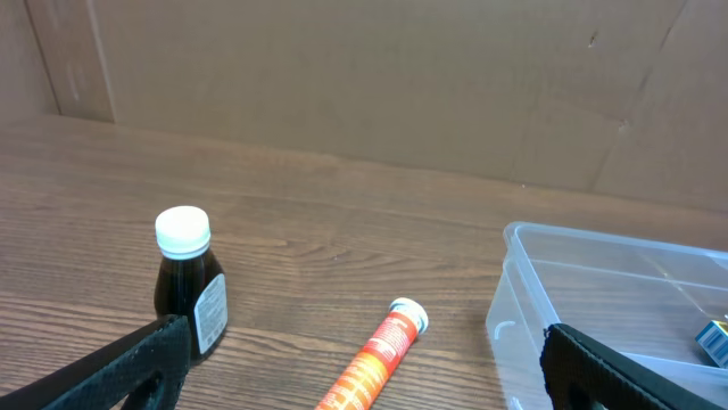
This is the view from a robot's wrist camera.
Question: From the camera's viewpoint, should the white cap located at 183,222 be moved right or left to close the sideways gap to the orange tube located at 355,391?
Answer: right

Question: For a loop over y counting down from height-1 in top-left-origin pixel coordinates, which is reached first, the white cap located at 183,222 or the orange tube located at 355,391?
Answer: the orange tube

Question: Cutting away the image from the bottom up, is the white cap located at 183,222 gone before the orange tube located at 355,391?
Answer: no

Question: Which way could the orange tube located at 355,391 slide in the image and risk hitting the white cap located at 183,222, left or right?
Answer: left

